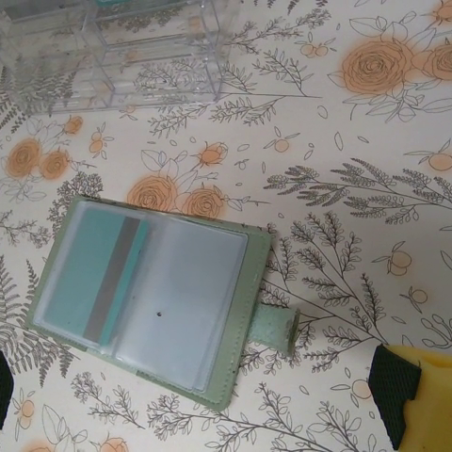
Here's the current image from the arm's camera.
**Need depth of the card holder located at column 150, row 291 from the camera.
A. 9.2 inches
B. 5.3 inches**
A

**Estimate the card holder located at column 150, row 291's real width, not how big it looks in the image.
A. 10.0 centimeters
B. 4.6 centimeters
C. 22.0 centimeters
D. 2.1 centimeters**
A

